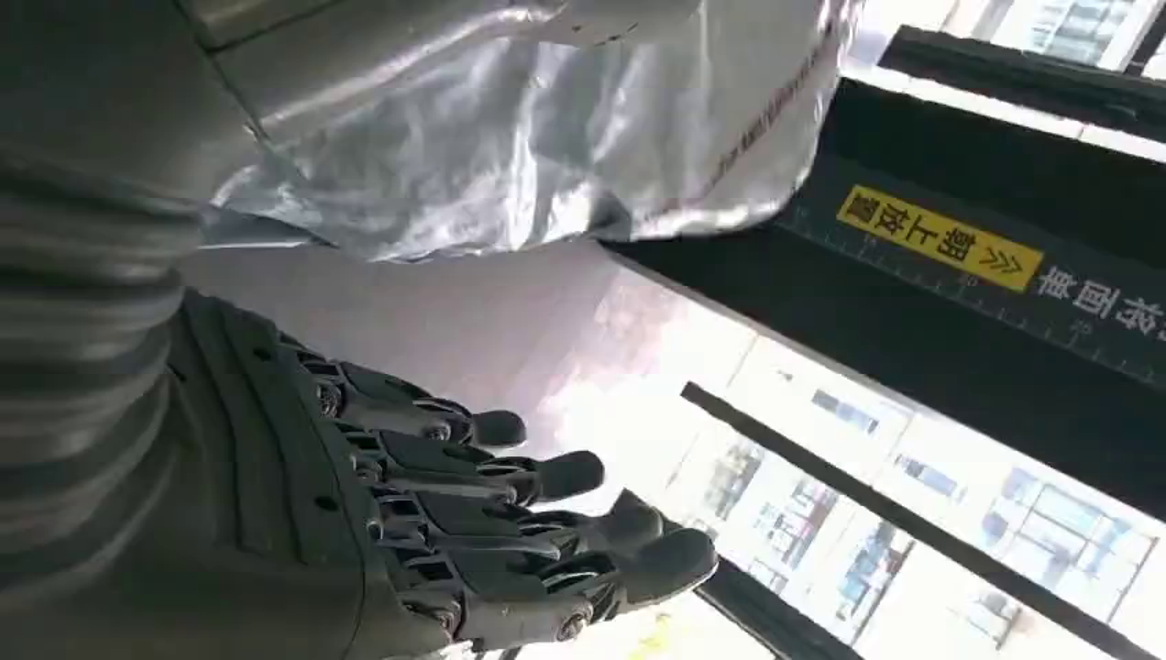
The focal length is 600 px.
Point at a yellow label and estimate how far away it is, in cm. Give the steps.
Pixel: (949, 241)
Edges: (932, 258), (947, 217)
Span in pixels = sqrt((947 - 932)^2 + (258 - 217)^2) = 44 px
Real span ≈ 2.3 cm
Depth = focal length * real span / span in pixels = 600 * 2.3 / 44 = 31.4 cm
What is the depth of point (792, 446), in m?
2.484
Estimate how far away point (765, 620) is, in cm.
237.7
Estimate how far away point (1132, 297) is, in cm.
26.2
